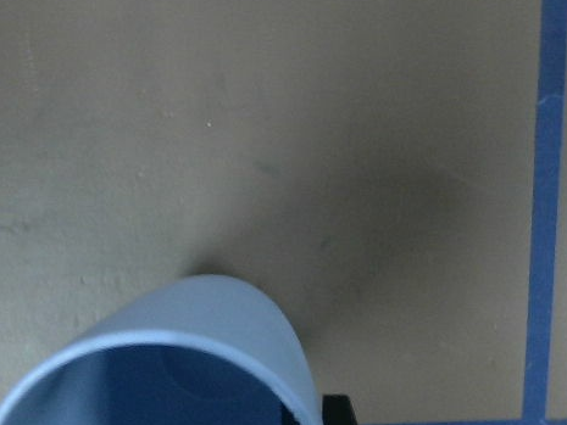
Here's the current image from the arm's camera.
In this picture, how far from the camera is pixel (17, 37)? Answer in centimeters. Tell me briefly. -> Around 20.7 centimetres.
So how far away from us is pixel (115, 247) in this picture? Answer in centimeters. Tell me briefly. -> Pixel (115, 247) sits about 22.1 centimetres away.
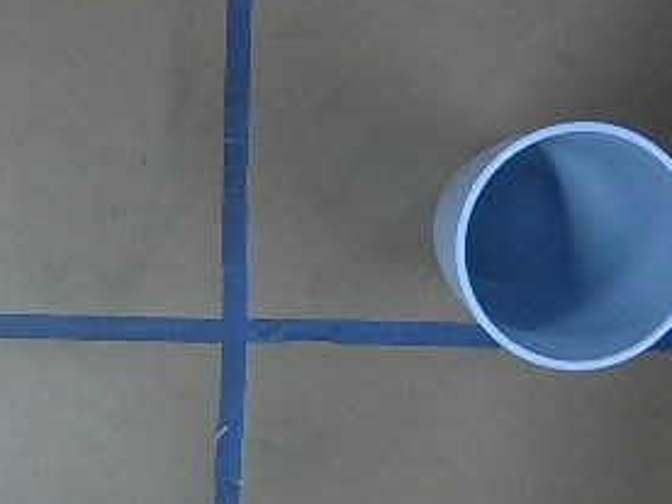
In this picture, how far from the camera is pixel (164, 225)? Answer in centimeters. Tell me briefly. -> Around 44.9 centimetres.
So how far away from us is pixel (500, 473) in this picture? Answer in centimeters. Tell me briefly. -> Pixel (500, 473) sits about 47.1 centimetres away.
